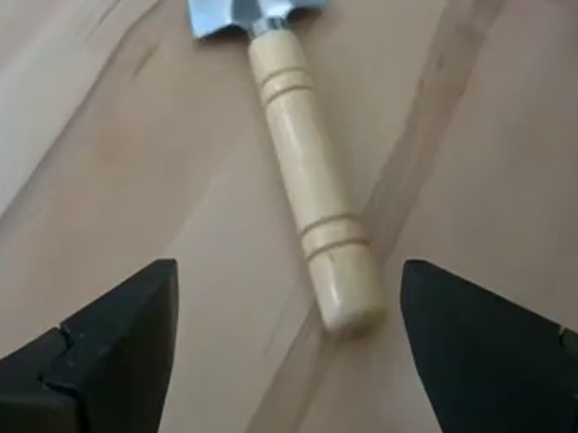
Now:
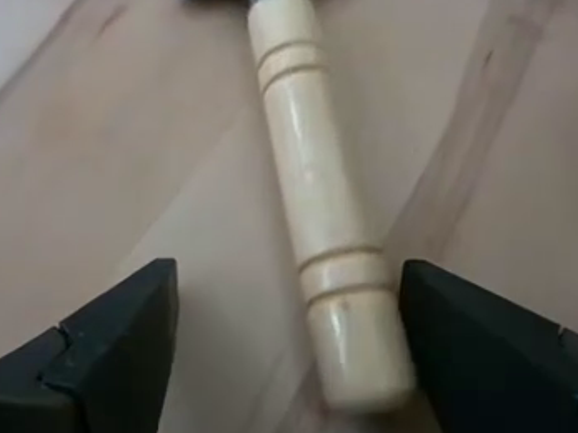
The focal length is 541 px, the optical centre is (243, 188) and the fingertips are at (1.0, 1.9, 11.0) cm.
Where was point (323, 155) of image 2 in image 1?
[311, 152]
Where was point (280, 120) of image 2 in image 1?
[278, 130]
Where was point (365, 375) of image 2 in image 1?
[349, 299]
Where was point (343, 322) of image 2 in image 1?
[332, 269]
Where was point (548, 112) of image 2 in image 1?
[491, 105]
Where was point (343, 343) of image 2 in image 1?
[333, 283]
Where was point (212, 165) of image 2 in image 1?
[228, 172]
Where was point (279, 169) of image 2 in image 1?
[280, 167]
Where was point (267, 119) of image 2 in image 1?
[269, 129]
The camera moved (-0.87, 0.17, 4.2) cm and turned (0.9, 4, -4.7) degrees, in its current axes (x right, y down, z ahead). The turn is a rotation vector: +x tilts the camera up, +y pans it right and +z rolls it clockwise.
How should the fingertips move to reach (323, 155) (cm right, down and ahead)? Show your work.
In image 1: (311, 152)
Lens distortion: small
With the camera's turn undone = (311, 152) rotated by (-0.9, -4, 4.7) degrees = (275, 165)
Disparity in x = 275 - 323 = -48 px
Pixels from centre = 275 - 243 = 32 px
Depth = (focal length · move right - pixels from centre · move ahead) / disparity = (541 · (-0.87) - 32 · 4.2) / (-48) = (-470.67 - 134.4) / (-48) = -605.07 / (-48) = 12.6 cm
Right of the camera = (x - centre x) · depth / focal length = (323 - 243) · 12.6 / 541 = 1.9 cm
Down from the camera = (y - centre y) · depth / focal length = (155 - 188) · 12.6 / 541 = -0.8 cm
Offset = (right, down, depth) - fingertips = (1.9, -0.8, 12.6) - (1.0, 1.9, 11.0) = (0.9, -2.7, 1.6) cm
Between the fingers? no
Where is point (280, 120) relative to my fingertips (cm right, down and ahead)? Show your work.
In image 1: (278, 130)
Lens distortion: small
With the camera's turn undone = (278, 130) rotated by (-0.9, -4, 4.7) degrees = (244, 140)
Disparity in x = 244 - 280 = -36 px
Pixels from centre = 244 - 243 = 1 px
Depth = (focal length · move right - pixels from centre · move ahead) / disparity = (541 · (-0.87) - 1 · 4.2) / (-36) = (-470.67 - 4.2) / (-36) = -474.87 / (-36) = 13.2 cm
Right of the camera = (x - centre x) · depth / focal length = (280 - 243) · 13.2 / 541 = 0.9 cm
Down from the camera = (y - centre y) · depth / focal length = (120 - 188) · 13.2 / 541 = -1.7 cm
Offset = (right, down, depth) - fingertips = (0.9, -1.7, 13.2) - (1.0, 1.9, 11.0) = (-0.1, -3.6, 2.2) cm
Between the fingers? no
